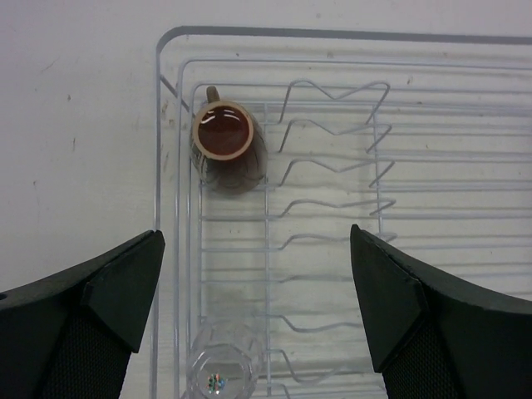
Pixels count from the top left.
1. Considering only horizontal position, should the dish rack at (397, 136) be moved right or left to be centred in the frame?
left
2. Is the dish rack at (397, 136) positioned on the right or on the left of the brown cup, as seen in the image?
right
3. versus the brown cup, is the dish rack at (397, 136) farther or closer in camera depth?
farther
